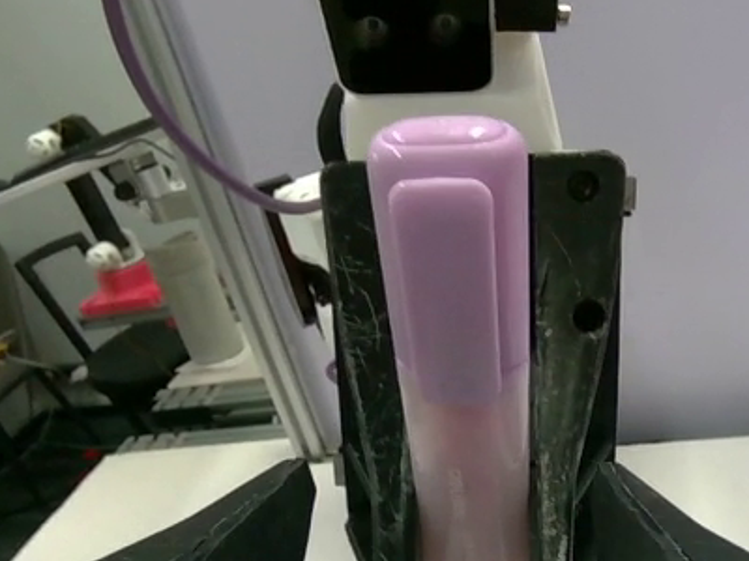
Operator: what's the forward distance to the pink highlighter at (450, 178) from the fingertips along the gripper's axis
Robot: 1.0 centimetres
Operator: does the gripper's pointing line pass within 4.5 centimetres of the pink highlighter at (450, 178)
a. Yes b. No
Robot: b.
